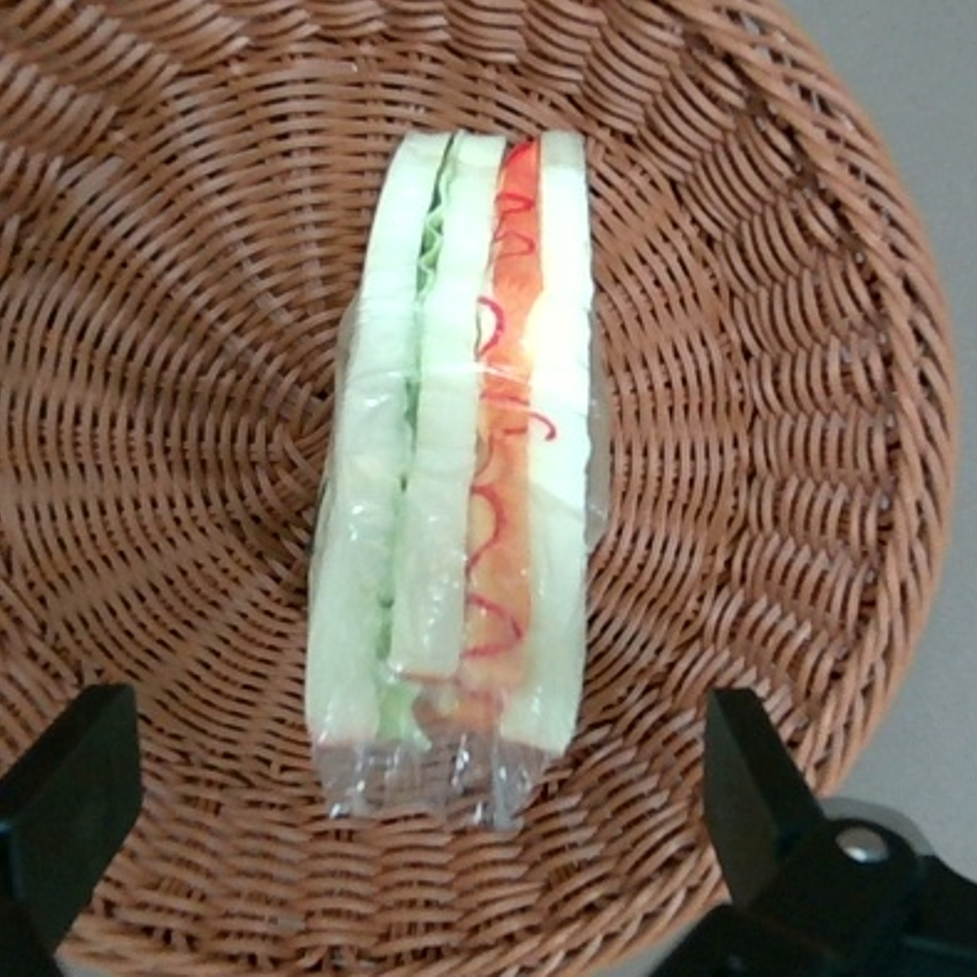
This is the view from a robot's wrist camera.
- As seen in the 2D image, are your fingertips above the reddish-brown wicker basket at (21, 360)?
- No.
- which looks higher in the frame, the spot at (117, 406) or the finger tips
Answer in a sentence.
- In the frame, the spot at (117, 406) appears higher than the finger tips.
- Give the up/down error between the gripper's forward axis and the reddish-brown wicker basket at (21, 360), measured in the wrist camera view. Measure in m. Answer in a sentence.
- On the wrist cam picture, the reddish-brown wicker basket is away from where the fingers aim, vertically, by 0.045 m up.
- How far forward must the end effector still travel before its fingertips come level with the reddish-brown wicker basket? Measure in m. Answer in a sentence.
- The fingertips would come level with the reddish-brown wicker basket after a forward move of 0.108 m.
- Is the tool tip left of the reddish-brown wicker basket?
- No
